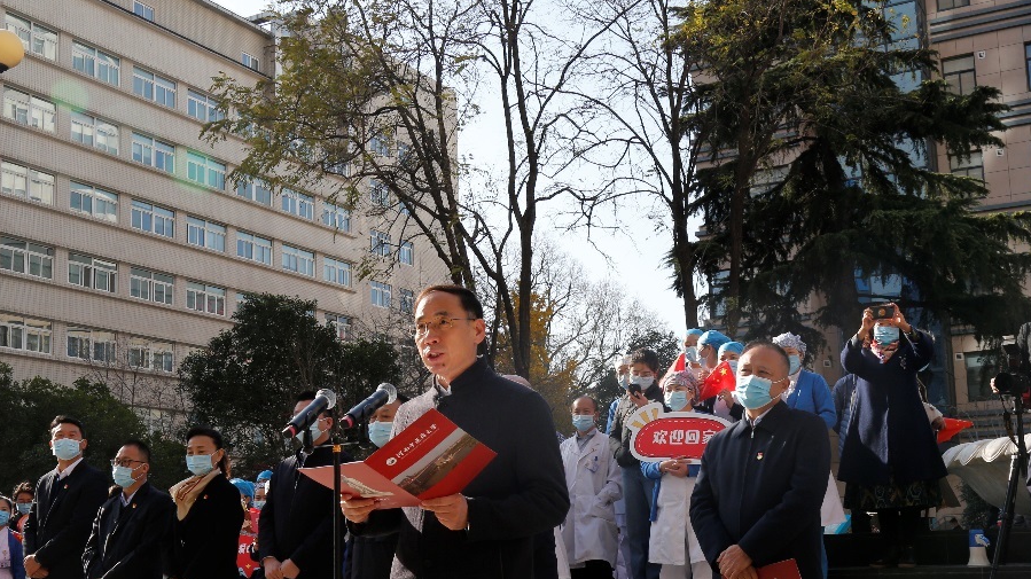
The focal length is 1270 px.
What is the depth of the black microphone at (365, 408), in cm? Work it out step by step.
Opposite edges: (340, 422), (396, 387)
Real size across the view ≈ 21.8 cm
Size in pixels = √((396 − 340)² + (422 − 387)²) = 66 px
Depth = focal length × real size / size in pixels = 1270 × 21.8 / 66 = 419.5 cm
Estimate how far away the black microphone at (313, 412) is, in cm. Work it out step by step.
Opposite edges: (288, 435), (333, 390)
Real size across the view ≈ 22.9 cm
Size in pixels = √((333 − 288)² + (435 − 390)²) = 64 px
Depth = focal length × real size / size in pixels = 1270 × 22.9 / 64 = 454.4 cm
